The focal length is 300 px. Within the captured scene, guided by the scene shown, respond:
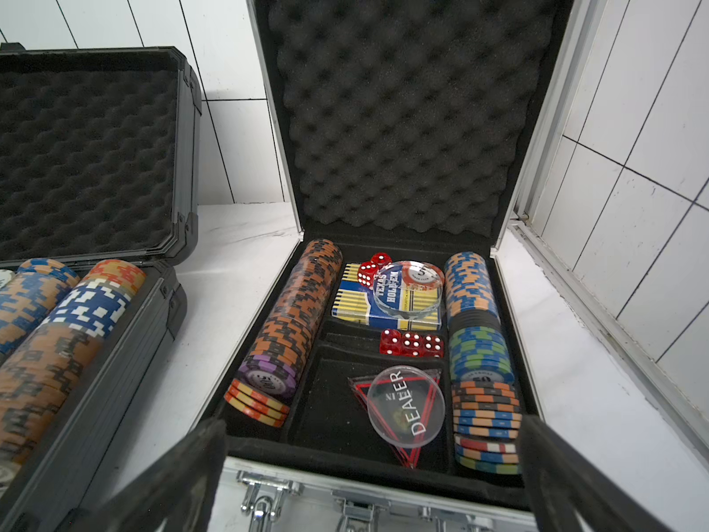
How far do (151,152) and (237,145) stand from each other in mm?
145

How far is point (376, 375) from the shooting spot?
8.49 inches

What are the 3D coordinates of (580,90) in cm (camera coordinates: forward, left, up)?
(35.5, -28.3, 20.4)

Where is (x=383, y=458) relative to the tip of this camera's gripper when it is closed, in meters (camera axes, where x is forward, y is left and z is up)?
(0.086, -0.012, -0.059)

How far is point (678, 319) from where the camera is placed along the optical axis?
242 millimetres

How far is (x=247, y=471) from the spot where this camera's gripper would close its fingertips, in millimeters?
106

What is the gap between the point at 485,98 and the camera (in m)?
0.218

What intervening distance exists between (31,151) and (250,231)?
0.700ft

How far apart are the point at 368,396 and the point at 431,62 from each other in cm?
22.3

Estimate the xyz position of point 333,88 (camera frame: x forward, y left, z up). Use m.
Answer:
(0.238, 0.016, 0.131)

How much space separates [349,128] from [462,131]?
0.094 meters

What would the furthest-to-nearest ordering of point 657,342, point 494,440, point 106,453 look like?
point 657,342 → point 106,453 → point 494,440

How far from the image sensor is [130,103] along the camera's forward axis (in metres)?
0.324

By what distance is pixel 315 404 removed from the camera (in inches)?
8.20

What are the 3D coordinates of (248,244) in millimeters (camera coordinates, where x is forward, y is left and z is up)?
(391, 134, 25)

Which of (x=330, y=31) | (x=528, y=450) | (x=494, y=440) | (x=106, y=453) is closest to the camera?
(x=528, y=450)

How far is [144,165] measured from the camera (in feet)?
1.006

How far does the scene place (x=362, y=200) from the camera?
29.6 cm

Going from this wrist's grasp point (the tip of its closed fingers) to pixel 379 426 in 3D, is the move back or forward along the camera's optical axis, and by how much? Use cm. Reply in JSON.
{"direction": "forward", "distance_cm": 8.9}

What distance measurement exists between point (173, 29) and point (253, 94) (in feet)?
0.337

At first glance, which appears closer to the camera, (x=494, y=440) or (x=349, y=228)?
(x=494, y=440)

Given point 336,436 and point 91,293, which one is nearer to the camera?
point 336,436

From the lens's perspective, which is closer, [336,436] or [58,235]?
[336,436]

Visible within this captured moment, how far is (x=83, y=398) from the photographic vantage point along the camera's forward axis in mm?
176

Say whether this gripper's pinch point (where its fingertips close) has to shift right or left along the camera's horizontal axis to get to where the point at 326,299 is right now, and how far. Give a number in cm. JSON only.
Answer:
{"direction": "left", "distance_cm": 2.9}

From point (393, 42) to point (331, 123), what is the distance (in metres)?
0.075

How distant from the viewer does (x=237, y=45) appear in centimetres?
37.3
